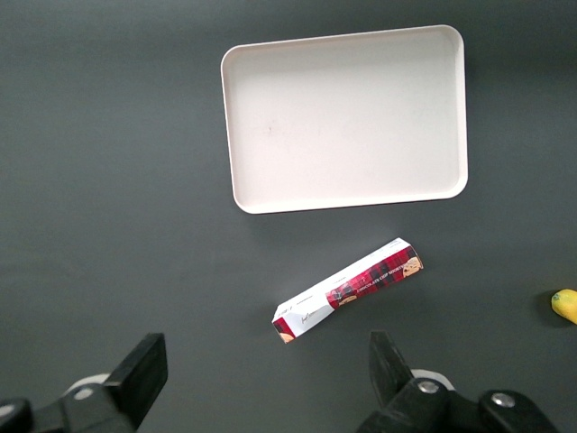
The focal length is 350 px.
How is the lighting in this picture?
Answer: Soft and somewhat dim
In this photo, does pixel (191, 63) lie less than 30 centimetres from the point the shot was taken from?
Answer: no
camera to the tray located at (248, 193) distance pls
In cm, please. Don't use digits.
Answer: fifty-eight centimetres
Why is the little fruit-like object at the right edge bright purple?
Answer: It isn't purple; the object at the right edge is yellow.
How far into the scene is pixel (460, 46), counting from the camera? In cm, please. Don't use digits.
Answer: fifty-three centimetres
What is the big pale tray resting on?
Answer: The tray is resting on a dark grey surface.
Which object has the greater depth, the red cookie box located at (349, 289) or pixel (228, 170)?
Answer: pixel (228, 170)
